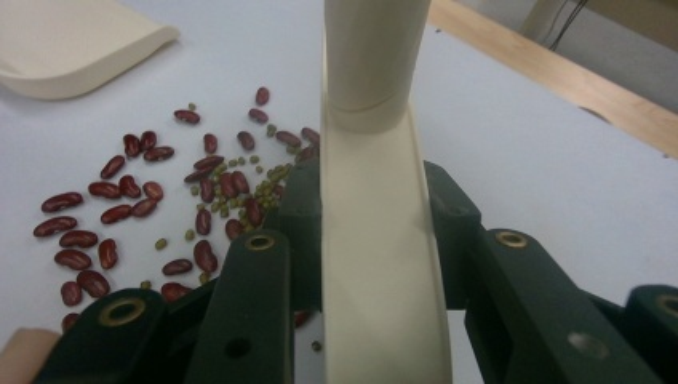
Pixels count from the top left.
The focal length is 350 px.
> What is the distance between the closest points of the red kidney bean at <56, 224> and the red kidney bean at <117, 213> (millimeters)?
12
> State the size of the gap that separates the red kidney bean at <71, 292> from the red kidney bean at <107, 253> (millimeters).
11
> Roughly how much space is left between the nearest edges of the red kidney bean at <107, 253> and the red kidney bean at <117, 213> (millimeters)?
10
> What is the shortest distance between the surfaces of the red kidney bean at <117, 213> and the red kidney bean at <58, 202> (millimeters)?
15
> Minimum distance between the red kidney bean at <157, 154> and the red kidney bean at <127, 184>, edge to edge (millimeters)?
13
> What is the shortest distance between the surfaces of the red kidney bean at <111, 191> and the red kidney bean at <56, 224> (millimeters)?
15
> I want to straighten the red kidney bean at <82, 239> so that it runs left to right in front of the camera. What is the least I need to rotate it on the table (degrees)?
3
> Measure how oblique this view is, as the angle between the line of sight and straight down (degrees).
34
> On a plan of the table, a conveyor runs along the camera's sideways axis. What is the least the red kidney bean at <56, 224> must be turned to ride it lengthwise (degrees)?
27
